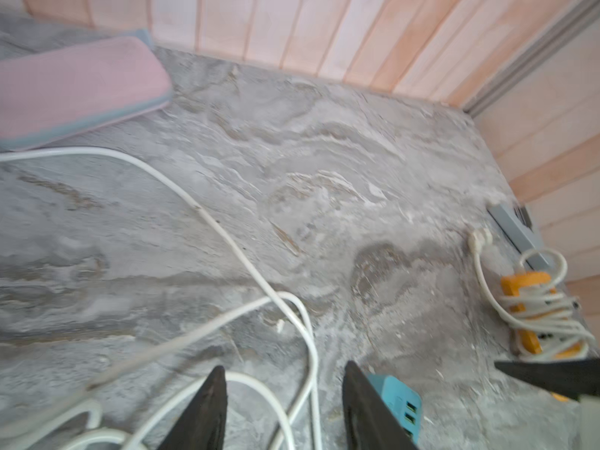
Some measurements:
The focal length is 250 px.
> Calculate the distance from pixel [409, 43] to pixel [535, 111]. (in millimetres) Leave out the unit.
342
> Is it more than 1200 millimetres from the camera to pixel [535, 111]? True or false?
false
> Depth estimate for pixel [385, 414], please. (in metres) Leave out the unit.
0.066
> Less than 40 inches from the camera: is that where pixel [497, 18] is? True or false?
true
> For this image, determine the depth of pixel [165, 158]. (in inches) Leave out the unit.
10.9
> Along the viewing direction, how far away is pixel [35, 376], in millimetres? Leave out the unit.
168
